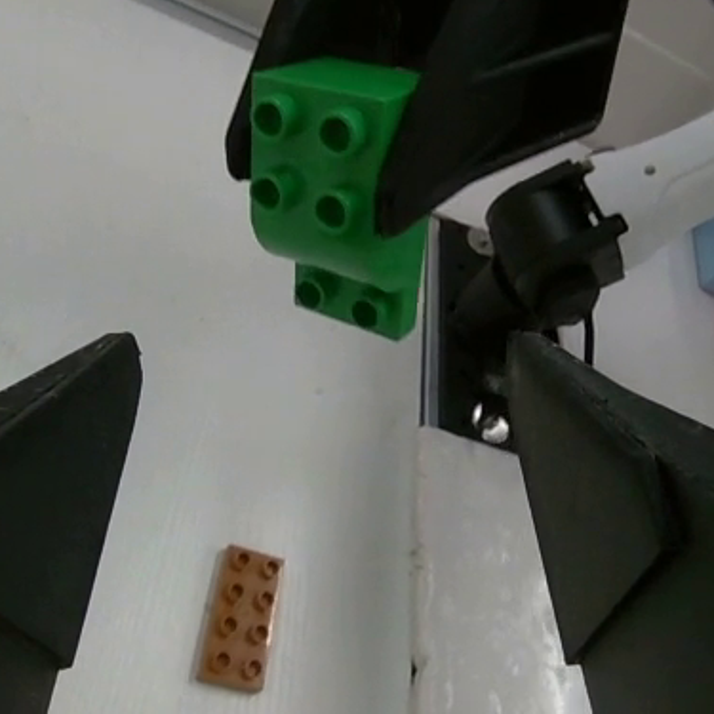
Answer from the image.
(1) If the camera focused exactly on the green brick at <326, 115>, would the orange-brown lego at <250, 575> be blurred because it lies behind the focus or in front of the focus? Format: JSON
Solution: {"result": "behind the focus"}
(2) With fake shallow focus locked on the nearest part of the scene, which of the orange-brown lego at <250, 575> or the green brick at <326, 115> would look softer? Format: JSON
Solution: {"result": "the orange-brown lego"}
